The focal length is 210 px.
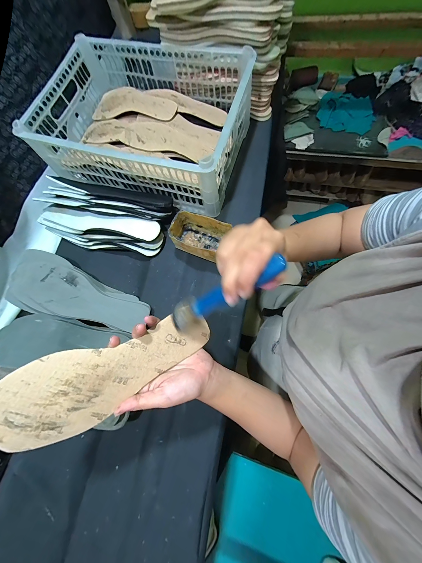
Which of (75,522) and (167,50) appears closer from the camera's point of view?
(75,522)

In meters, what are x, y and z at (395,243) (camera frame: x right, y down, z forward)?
(0.192, -0.040, 0.214)

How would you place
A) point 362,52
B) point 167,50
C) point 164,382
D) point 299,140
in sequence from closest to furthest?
1. point 164,382
2. point 167,50
3. point 362,52
4. point 299,140

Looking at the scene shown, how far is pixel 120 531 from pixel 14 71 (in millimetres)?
991

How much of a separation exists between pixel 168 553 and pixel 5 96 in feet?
3.235

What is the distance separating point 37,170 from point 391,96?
1287 mm

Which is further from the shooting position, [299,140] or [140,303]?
[299,140]

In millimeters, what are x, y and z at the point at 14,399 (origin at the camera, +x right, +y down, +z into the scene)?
(-189, 114, 197)

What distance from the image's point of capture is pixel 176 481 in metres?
0.350

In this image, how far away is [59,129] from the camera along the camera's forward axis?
0.492m

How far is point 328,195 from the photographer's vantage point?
1.226 meters

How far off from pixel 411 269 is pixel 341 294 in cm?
6.1

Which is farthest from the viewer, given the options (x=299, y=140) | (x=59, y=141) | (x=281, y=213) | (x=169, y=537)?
(x=281, y=213)

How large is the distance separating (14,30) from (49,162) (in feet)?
1.015

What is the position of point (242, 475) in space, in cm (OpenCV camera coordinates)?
(8.5, 53.2, 56.1)

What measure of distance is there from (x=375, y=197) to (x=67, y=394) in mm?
1489

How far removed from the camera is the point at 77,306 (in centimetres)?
41.1

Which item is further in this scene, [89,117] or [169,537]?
[89,117]

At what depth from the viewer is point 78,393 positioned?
0.212 meters

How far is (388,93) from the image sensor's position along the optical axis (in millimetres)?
803

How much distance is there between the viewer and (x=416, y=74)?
0.762m

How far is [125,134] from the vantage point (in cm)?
48.1

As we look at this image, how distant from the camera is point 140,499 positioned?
1.151ft
